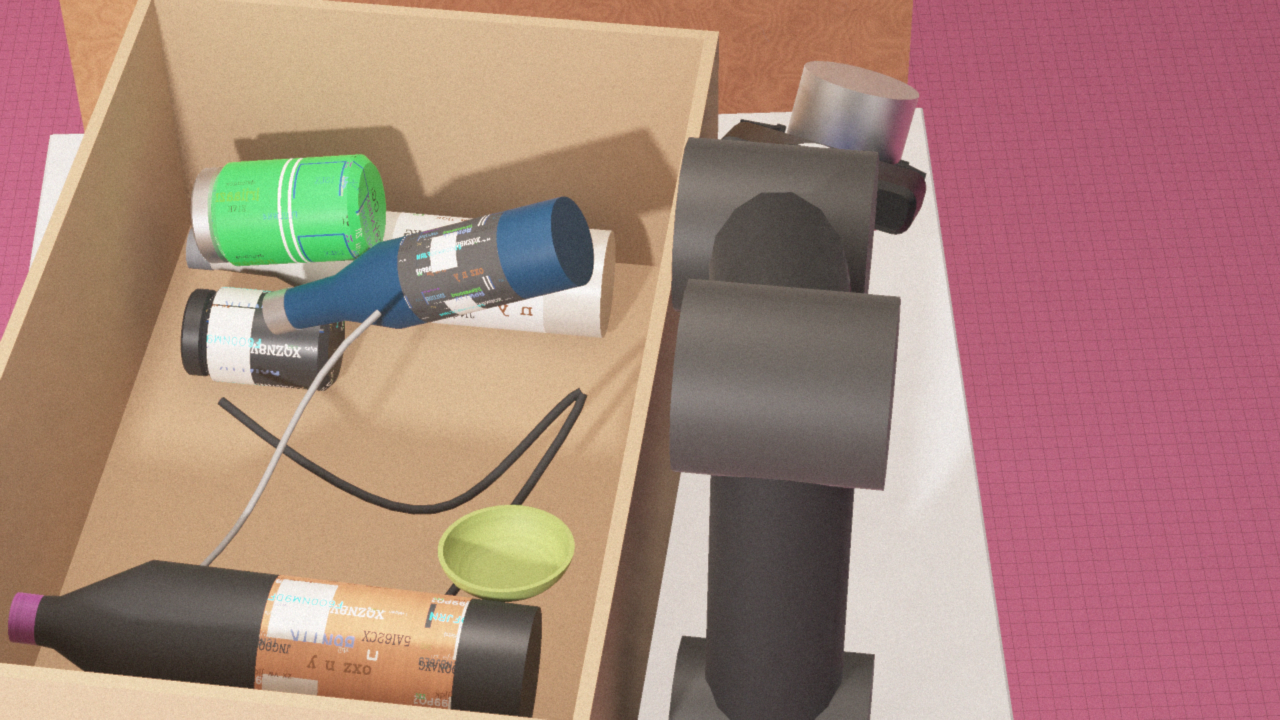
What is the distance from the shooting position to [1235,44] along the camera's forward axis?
332.5 centimetres

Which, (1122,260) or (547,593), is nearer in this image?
(547,593)

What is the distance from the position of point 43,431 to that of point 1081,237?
4.795 feet

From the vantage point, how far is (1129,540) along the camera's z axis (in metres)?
2.825

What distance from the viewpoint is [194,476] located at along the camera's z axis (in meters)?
2.064

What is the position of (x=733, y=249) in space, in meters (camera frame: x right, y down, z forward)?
(0.053, -0.063, 1.719)

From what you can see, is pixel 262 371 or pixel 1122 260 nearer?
pixel 262 371

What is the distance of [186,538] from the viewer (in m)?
2.025

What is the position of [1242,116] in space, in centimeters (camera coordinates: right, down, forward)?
(64.5, -26.1, 324.1)

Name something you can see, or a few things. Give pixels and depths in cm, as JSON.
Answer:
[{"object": "bowl", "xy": [506, 552], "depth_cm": 183.9}]

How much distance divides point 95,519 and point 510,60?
42.1 cm

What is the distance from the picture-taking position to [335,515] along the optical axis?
2037 millimetres

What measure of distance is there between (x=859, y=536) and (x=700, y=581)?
0.113 m

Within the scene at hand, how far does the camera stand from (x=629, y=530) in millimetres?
1762

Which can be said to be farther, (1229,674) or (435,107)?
(1229,674)

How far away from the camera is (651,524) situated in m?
1.890

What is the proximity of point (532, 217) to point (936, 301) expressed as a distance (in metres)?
0.363

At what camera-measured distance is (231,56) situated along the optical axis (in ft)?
6.936
